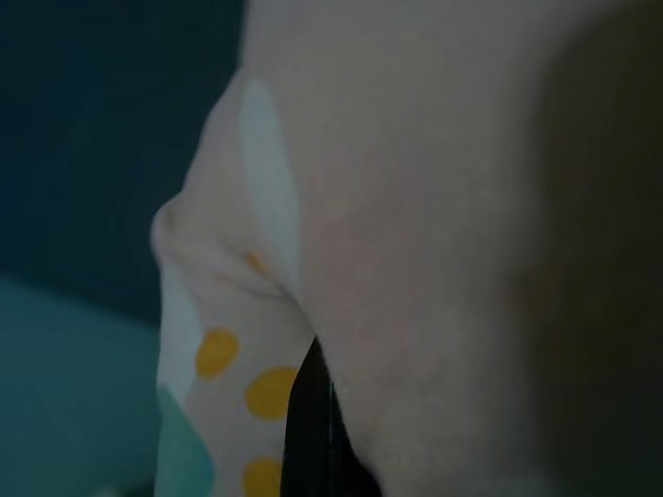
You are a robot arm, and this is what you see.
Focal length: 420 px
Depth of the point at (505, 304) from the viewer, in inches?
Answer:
3 inches
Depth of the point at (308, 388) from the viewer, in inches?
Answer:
3 inches
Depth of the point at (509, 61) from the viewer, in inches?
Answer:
3 inches
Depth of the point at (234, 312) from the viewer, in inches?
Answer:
5 inches
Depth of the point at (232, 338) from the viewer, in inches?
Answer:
4 inches
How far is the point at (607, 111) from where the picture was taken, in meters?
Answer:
0.07 meters
